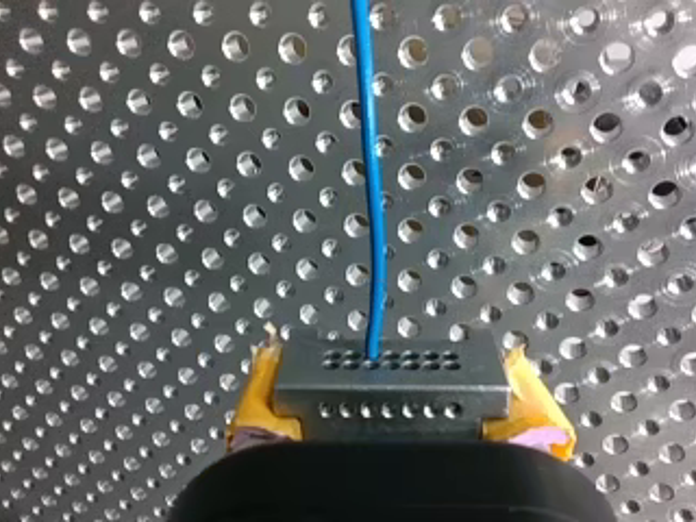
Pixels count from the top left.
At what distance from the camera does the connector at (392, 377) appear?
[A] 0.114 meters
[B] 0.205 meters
A
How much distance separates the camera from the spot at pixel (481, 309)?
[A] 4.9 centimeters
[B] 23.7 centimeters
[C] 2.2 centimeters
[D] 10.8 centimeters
B
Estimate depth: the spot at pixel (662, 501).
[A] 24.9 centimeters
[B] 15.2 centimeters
A
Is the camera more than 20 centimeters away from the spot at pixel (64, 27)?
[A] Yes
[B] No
A
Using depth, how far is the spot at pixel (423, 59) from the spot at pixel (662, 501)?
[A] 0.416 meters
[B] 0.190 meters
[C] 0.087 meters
B
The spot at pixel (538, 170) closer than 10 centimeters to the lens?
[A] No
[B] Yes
A
